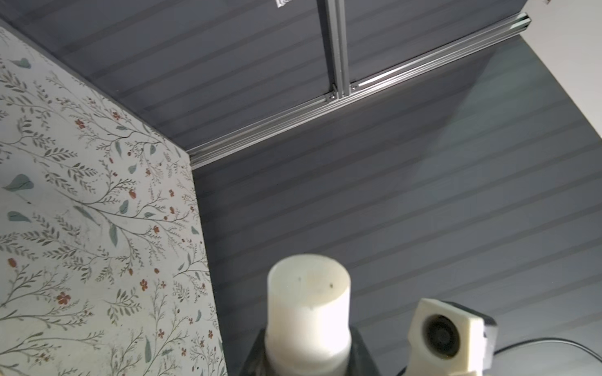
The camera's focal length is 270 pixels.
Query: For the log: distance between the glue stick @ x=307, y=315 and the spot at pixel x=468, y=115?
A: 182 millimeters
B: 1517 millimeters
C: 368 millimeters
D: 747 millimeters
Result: D
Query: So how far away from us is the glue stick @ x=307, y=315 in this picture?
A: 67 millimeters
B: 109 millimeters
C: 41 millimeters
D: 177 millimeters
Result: A
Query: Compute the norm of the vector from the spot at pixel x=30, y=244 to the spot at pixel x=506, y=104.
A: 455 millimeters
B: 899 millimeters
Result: B
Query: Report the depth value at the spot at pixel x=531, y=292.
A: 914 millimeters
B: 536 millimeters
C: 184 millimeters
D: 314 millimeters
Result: B
